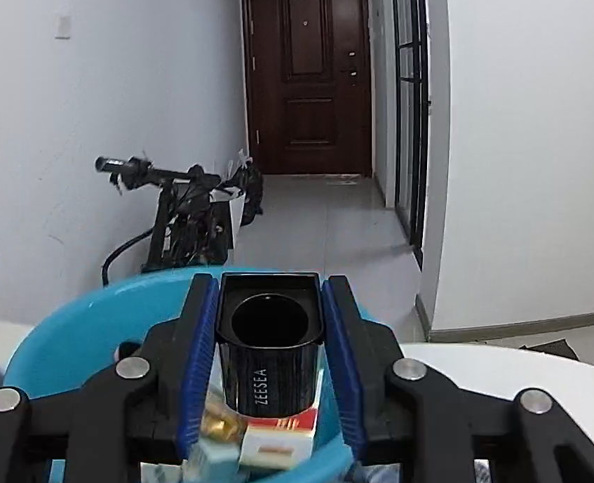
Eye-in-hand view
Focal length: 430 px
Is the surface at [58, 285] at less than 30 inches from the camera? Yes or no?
No.
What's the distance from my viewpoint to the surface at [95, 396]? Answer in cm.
7.0 centimetres.
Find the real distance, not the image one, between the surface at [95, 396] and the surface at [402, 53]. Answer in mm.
2905 millimetres.
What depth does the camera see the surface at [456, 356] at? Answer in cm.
49.3 centimetres.
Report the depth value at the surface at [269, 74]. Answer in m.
3.841 metres.
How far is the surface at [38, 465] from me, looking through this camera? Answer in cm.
6.5 centimetres.
